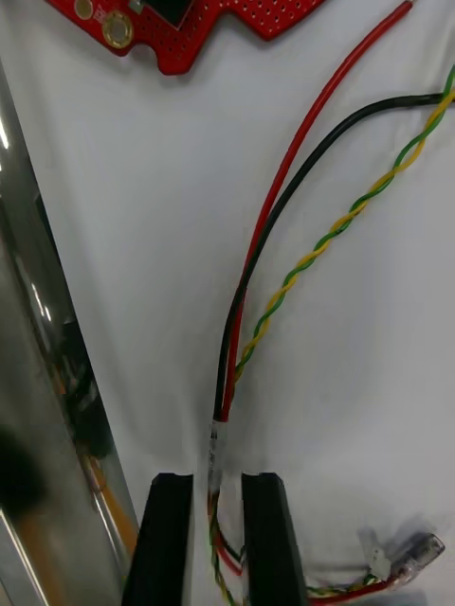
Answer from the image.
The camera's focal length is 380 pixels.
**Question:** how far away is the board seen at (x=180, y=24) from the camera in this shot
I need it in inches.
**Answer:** 2.8 inches.

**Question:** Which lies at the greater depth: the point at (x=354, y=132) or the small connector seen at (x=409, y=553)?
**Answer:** The small connector seen at (x=409, y=553).

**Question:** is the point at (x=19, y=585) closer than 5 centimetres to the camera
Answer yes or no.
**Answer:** No.

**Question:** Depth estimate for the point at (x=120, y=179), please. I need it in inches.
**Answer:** 3.4 inches.

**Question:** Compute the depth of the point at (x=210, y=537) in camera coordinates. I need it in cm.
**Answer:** 11.7 centimetres.

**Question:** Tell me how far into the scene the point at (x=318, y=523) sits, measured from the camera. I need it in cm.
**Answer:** 11.3 centimetres.

